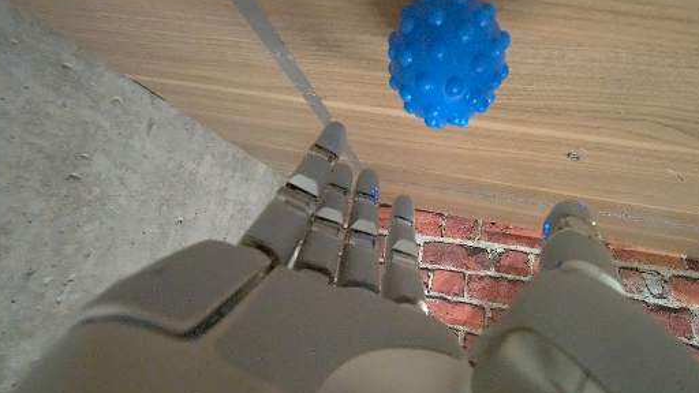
Measured from the camera, pixel x=63, y=130 is 0.329 m away.
In this image, the depth of the ball at x=448, y=53 is roughly 0.129 m.
Measured in 3D, the distance from pixel x=508, y=116 to pixel x=67, y=179 is 0.421 m.
